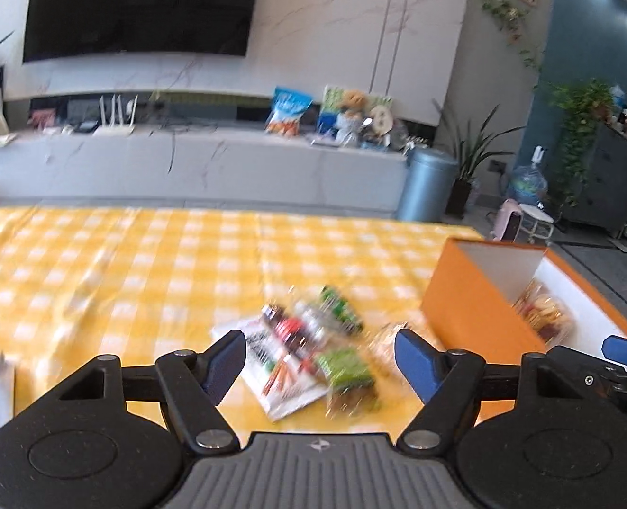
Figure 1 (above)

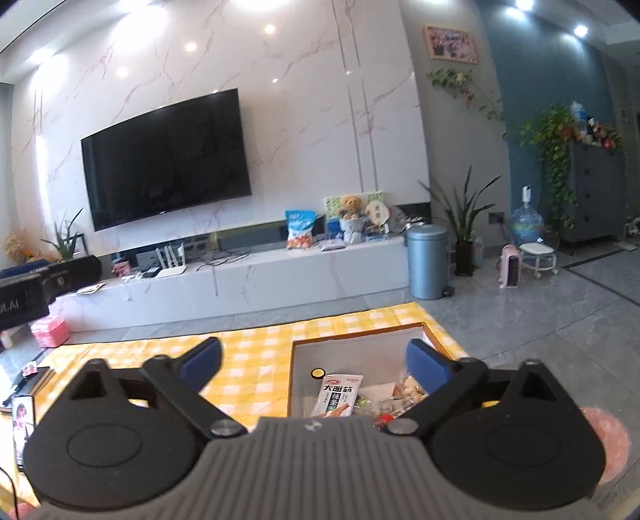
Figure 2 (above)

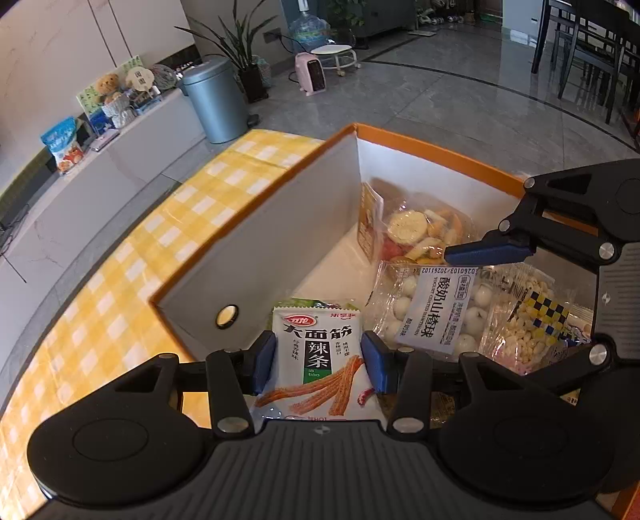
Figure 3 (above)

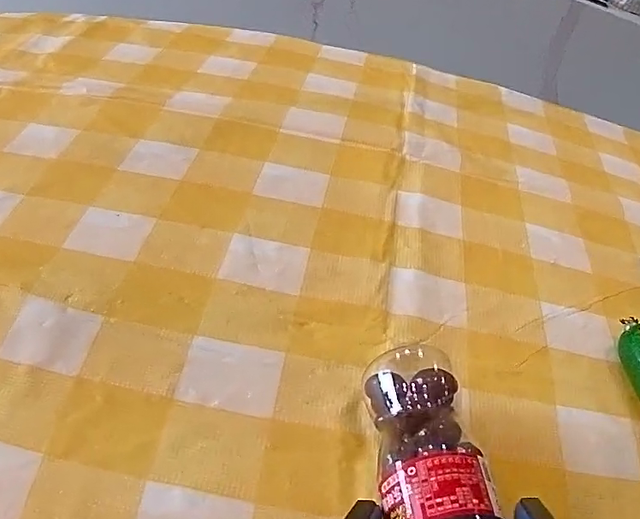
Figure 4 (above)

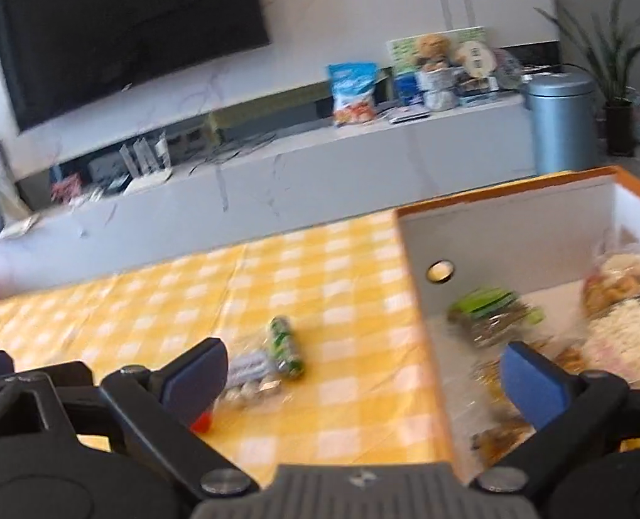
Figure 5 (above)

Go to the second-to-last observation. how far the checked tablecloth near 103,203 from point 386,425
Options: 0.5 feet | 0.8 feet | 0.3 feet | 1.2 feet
0.5 feet
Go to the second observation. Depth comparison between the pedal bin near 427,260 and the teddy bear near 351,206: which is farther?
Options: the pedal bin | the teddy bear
the teddy bear
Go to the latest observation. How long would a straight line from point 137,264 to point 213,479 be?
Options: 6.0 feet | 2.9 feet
6.0 feet
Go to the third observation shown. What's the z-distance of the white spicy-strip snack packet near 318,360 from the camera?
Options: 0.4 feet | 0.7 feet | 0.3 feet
0.4 feet
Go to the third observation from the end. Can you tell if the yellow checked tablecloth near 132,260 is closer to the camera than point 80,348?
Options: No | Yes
No
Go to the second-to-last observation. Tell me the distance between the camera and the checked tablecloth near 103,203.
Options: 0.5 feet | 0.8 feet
0.8 feet
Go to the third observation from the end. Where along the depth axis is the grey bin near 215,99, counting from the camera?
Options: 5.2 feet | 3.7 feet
3.7 feet
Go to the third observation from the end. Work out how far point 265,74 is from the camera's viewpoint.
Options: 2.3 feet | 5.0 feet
5.0 feet
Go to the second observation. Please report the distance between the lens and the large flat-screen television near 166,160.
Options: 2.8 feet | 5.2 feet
5.2 feet
